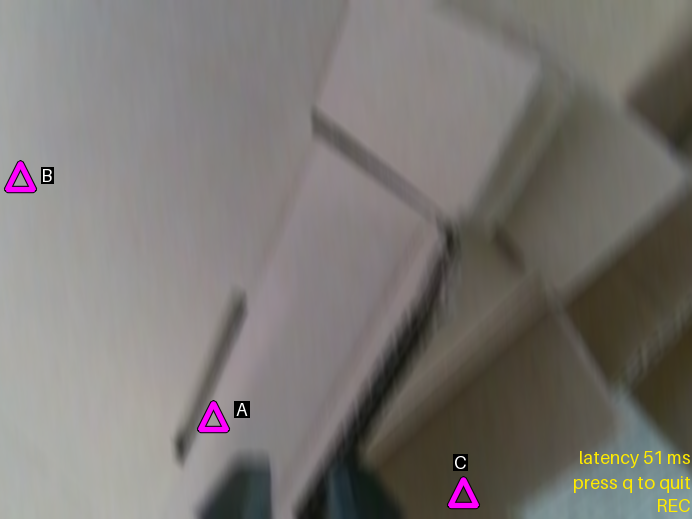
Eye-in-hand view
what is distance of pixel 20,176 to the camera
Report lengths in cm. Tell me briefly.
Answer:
Depth: 16.4 cm.
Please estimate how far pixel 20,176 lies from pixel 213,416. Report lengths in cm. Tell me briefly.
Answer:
About 8.5 cm apart.
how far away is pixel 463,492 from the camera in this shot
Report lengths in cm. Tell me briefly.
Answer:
Pixel 463,492 sits about 11.0 cm away.
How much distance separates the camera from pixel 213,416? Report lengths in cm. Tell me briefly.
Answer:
The depth is 14.6 cm.
